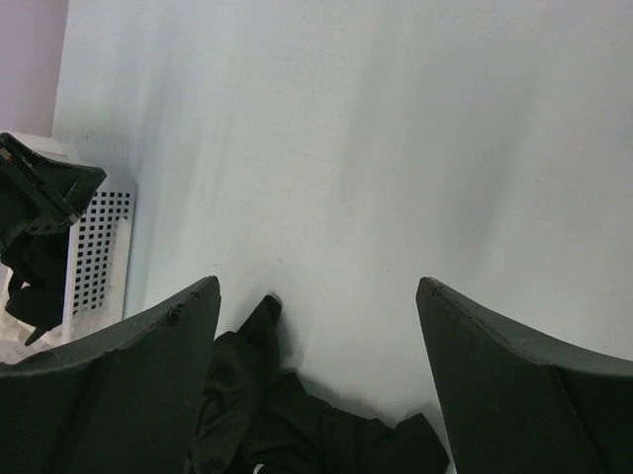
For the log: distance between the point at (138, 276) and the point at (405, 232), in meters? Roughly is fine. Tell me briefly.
Measured point to point, the point at (138, 276) and the point at (405, 232) are 0.39 meters apart.
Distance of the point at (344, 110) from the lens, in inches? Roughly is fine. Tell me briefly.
The distance from the camera to the point at (344, 110) is 15 inches.
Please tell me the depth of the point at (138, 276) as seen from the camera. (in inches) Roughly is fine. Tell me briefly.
In this image, the depth of the point at (138, 276) is roughly 22 inches.
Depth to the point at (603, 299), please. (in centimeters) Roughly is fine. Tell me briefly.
The estimated depth of the point at (603, 299) from the camera is 28 centimeters.
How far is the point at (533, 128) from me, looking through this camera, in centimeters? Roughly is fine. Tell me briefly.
Seen from the camera, the point at (533, 128) lies at a depth of 31 centimeters.
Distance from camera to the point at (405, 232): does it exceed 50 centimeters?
No.
